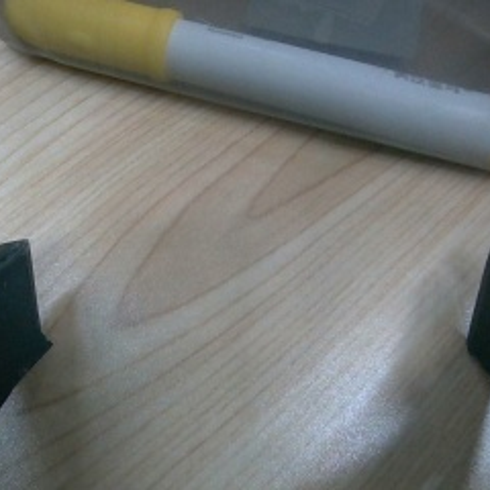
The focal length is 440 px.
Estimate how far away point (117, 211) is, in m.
0.112
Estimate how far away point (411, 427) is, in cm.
9.2
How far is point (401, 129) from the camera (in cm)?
11.0
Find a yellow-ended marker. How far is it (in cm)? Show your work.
Position in the image: (466, 127)
Edge pixels: (264, 110), (282, 43)
Size in the image = sqrt((282 - 264)**2 + (110 - 43)**2) = 69 px
Physical size ~ 1.6 cm
Distance = focal length * physical size / size in the image = 440 * 1.6 / 69 = 10.2 cm
